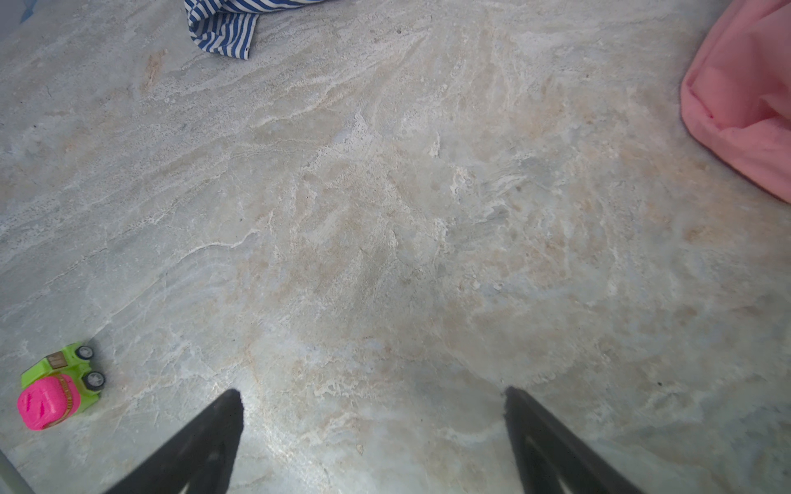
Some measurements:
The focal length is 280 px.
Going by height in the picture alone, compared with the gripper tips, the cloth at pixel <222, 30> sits higher.
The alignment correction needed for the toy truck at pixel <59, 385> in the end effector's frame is 8 inches left and 3 inches down.
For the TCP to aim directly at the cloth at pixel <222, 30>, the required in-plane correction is 6 inches left and 6 inches up.
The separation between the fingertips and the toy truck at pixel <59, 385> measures 9 inches.
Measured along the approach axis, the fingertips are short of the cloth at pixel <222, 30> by 12 inches.
